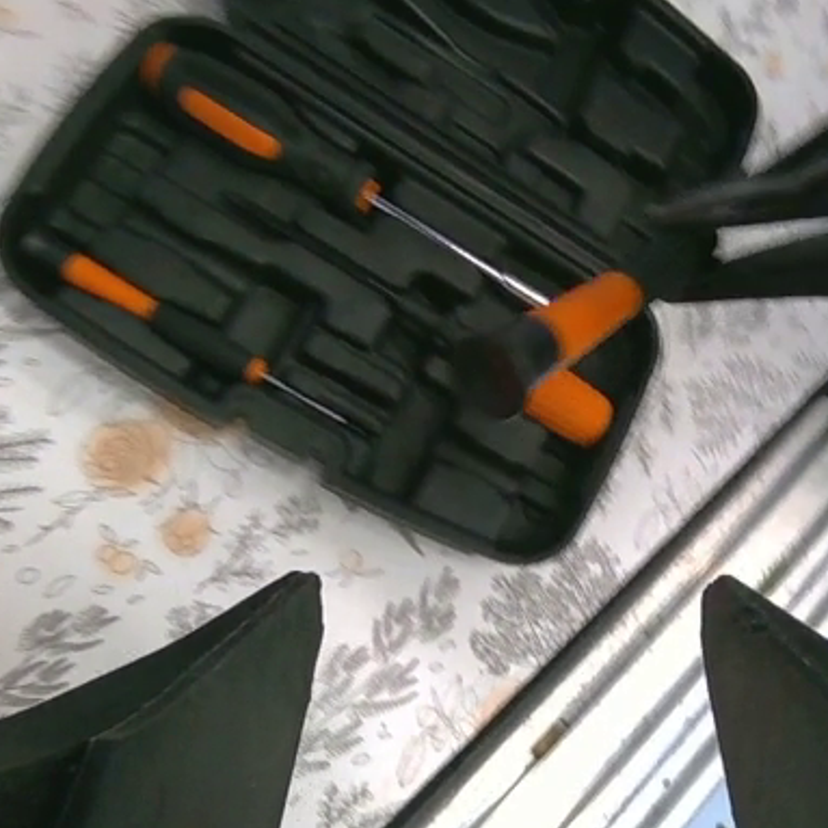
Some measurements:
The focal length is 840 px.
[request] Which way — left or right — should the gripper slide to line up with the screwdriver at column 180, row 329?
A) right B) left
[reply] B
[request] Compared to the screwdriver at column 180, row 329, is the tool case at column 526, row 98 more to the left or to the right in this photo?
A) left B) right
[reply] B
